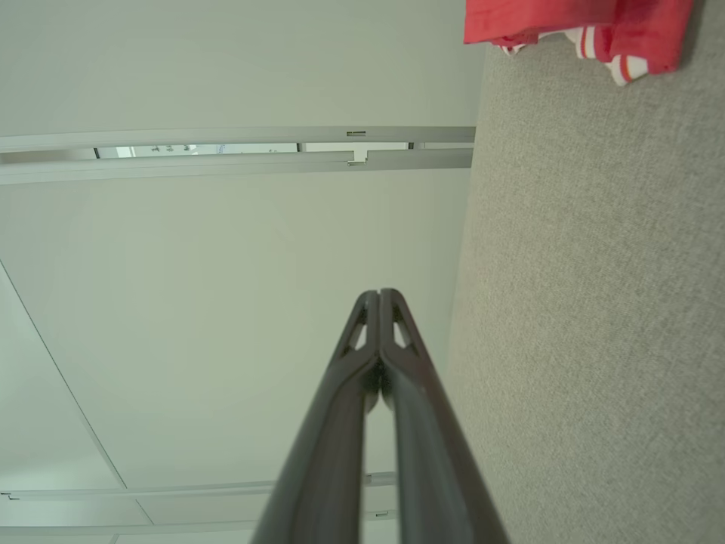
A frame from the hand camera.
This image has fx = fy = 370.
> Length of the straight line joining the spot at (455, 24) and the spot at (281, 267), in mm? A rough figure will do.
562
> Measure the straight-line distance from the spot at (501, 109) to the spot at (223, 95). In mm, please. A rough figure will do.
528
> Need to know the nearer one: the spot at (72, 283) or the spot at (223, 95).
spot at (223, 95)
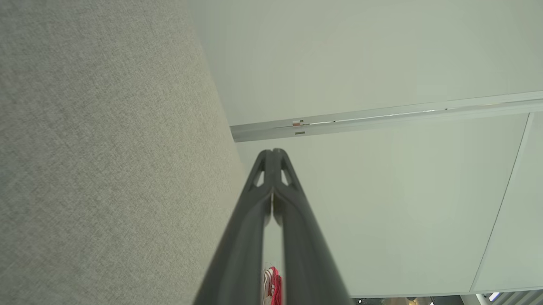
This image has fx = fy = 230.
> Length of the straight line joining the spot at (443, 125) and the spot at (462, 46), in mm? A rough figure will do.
240
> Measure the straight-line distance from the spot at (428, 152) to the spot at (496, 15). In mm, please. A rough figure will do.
416
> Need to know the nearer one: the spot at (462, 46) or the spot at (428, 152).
spot at (462, 46)
